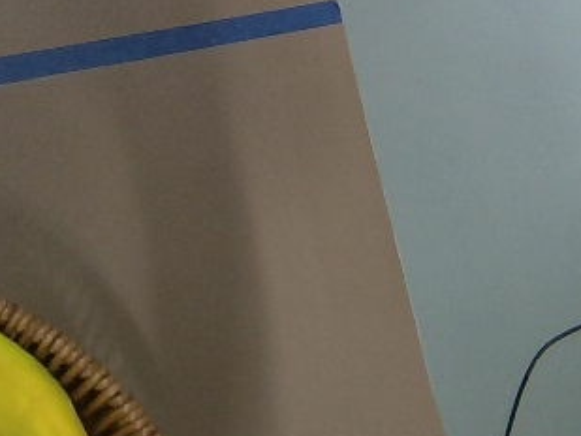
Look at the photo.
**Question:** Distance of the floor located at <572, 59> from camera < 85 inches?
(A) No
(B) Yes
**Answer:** (B) Yes

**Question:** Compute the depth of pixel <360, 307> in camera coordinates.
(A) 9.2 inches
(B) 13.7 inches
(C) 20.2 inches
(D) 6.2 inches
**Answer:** (B) 13.7 inches

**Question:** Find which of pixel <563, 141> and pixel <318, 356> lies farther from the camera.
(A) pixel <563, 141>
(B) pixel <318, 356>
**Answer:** (A) pixel <563, 141>

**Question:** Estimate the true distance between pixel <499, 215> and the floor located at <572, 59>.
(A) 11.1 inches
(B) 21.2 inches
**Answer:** (A) 11.1 inches

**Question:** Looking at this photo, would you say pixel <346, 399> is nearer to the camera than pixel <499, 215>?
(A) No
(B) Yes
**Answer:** (B) Yes

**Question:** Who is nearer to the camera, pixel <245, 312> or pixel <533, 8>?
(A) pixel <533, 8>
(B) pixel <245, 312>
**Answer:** (B) pixel <245, 312>

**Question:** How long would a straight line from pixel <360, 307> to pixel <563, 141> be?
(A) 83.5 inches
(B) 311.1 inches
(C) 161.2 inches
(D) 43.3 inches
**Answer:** (D) 43.3 inches

